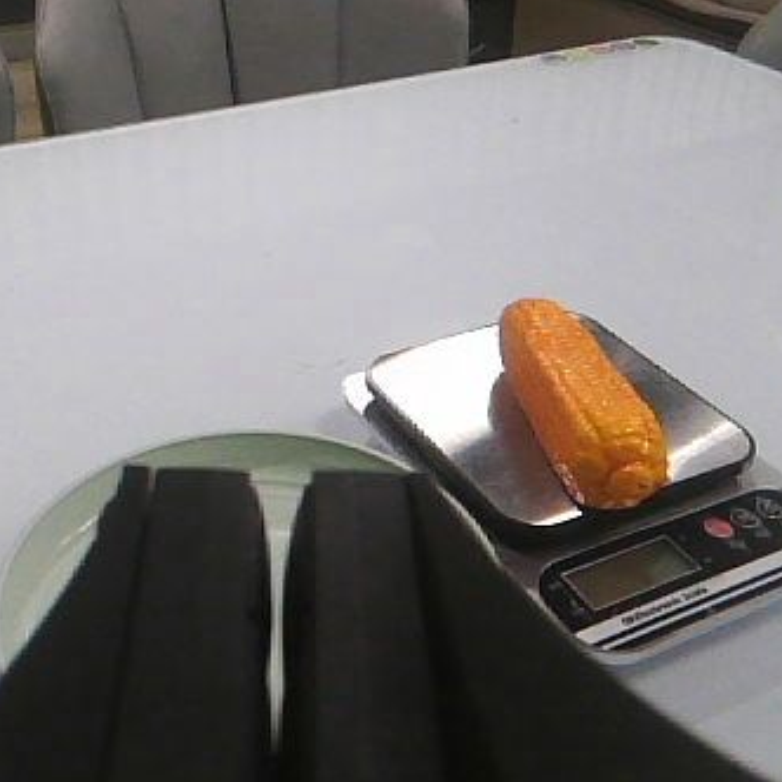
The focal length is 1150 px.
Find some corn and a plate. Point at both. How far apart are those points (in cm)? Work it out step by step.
Corn: pixel (594, 425), depth ≈ 46.2 cm
Plate: pixel (281, 465), depth ≈ 53.1 cm
Difference in the image plane ≈ 12.8 cm
Depth difference = 53.1 - 46.2 = 6.9 cm
Straight-line distance = sqrt(difference in the image plane^2 + depth difference^2) = sqrt(12.8^2 + 6.9^2) = 14.5 cm
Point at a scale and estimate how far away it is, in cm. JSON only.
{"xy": [651, 573], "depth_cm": 46.3}
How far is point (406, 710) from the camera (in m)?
0.084
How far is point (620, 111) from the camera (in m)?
0.975
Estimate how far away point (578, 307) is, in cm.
69.1
